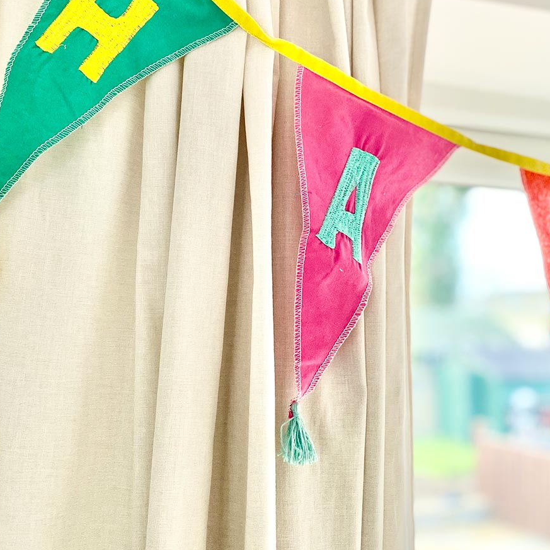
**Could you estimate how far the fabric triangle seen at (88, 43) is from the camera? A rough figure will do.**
About 0.73m.

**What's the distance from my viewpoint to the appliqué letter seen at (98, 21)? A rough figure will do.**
About 0.73m.

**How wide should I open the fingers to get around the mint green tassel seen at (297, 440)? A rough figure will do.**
About 0.02m.

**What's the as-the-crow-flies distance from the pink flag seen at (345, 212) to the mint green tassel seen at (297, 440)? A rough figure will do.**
About 0.17m.

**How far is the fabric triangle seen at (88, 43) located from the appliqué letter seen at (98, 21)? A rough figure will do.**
About 0.02m.

